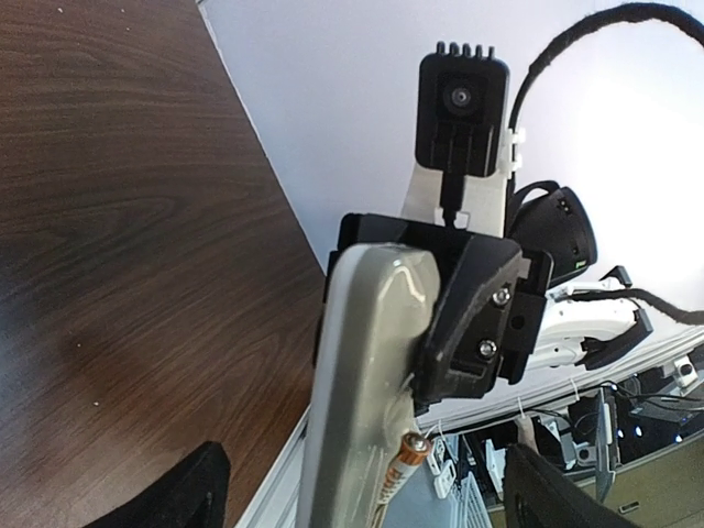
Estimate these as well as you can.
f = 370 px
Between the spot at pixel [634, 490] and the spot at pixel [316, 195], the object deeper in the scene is the spot at pixel [634, 490].
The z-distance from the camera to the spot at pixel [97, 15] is 28.6cm.
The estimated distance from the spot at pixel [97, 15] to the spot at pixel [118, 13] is 4.3cm.
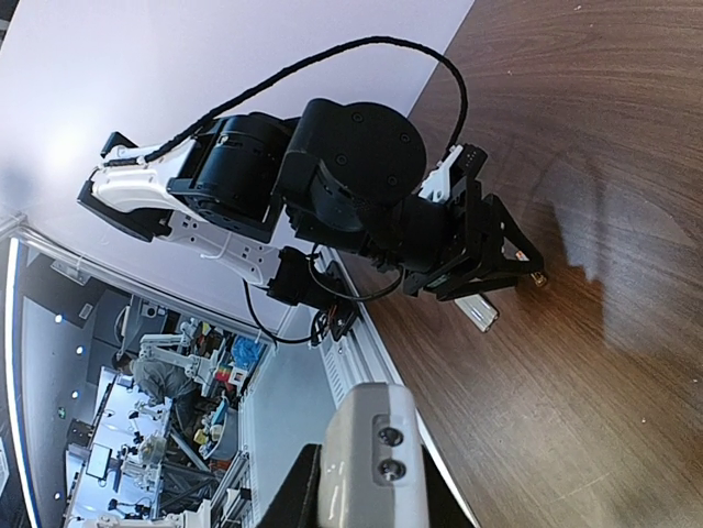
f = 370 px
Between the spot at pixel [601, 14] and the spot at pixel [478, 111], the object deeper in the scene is the spot at pixel [478, 111].
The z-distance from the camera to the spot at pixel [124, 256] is 74.5cm.
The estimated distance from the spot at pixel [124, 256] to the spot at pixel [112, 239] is 5.0cm.
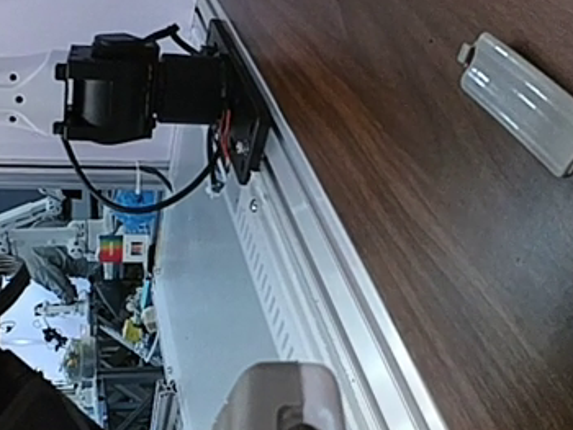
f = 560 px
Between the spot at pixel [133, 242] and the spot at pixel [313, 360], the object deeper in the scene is the spot at pixel [133, 242].
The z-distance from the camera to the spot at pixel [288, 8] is 37.2cm.
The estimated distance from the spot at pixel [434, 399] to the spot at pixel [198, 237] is 42.2cm.
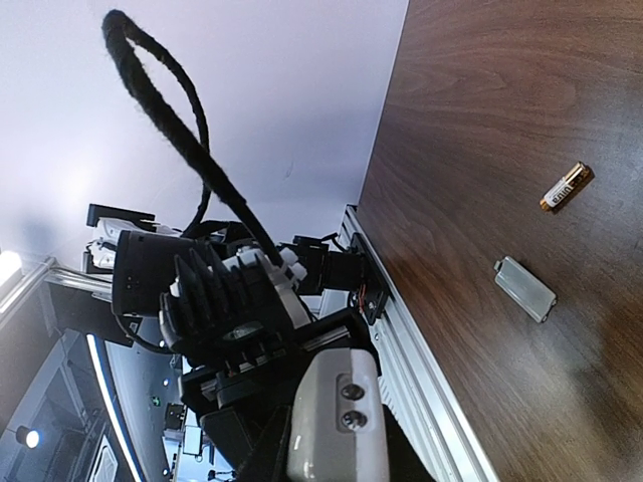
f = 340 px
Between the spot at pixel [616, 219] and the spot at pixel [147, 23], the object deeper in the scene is the spot at pixel [147, 23].
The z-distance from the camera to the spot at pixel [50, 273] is 66.7cm.
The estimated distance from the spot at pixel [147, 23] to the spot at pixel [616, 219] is 75.4cm.
